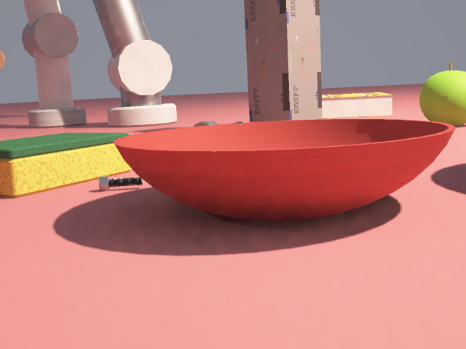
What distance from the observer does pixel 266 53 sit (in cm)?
73.0

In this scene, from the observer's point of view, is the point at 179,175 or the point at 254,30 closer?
the point at 179,175

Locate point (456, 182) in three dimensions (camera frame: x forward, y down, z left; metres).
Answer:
(0.327, 0.005, -0.128)

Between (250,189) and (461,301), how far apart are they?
91 millimetres

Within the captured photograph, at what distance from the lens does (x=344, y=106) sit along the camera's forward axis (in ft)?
3.112

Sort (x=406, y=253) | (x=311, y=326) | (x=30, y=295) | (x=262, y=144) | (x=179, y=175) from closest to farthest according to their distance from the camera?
(x=311, y=326) < (x=30, y=295) < (x=406, y=253) < (x=179, y=175) < (x=262, y=144)

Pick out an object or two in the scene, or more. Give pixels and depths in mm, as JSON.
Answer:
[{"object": "sponge", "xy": [57, 161], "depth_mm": 374}, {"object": "bolt", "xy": [118, 182], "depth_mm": 358}]

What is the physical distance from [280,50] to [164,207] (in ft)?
1.506

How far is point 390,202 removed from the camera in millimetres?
284

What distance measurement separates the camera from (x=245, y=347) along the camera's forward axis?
13.5 cm

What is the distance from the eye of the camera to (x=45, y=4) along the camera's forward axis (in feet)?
3.510

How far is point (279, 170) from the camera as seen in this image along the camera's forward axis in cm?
21.2

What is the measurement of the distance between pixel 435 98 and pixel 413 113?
0.305 meters

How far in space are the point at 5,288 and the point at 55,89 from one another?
971 millimetres

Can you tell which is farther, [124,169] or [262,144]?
[124,169]

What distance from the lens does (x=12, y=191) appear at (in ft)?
1.140

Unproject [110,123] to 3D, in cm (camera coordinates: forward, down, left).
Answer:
(100.2, -9.0, 21.6)

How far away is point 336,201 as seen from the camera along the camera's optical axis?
0.764ft
